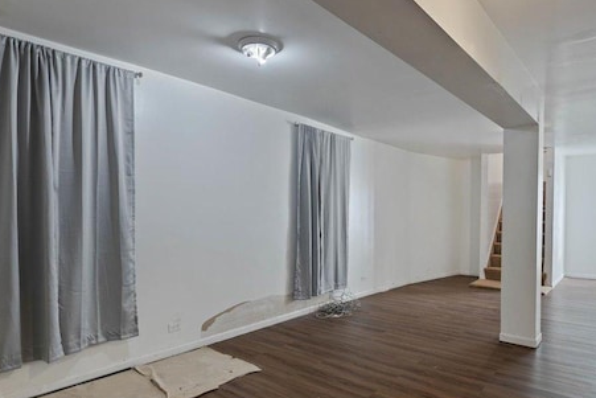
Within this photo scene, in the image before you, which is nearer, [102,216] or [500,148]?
[102,216]

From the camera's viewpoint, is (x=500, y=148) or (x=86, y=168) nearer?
(x=86, y=168)

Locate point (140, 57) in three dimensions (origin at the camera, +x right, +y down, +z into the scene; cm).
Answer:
(-123, -111, 317)

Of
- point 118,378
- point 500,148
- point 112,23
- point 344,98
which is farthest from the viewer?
point 500,148

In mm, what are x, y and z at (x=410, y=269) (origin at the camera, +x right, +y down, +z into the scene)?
(2150, 1334, 6985)

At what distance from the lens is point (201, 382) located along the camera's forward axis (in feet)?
9.70

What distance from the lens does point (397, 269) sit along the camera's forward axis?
667 cm

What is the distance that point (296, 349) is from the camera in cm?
364

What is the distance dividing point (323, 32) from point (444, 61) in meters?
0.85

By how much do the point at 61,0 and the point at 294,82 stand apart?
178 centimetres

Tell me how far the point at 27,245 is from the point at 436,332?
12.5 ft

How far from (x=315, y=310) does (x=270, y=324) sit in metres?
0.80

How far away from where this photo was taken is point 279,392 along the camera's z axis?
278 centimetres

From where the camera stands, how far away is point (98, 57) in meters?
3.18

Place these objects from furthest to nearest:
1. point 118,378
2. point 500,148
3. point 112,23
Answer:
point 500,148 > point 118,378 > point 112,23

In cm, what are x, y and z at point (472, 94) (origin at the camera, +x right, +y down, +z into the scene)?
(125, -74, 264)

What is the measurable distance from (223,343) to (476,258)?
20.6ft

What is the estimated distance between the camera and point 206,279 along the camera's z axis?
3.81m

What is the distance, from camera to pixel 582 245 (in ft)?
24.1

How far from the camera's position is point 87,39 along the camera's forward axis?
2848 mm

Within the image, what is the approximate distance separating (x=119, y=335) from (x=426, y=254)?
19.2 ft

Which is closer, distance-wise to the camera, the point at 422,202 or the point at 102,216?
the point at 102,216

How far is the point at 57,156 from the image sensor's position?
9.50 feet
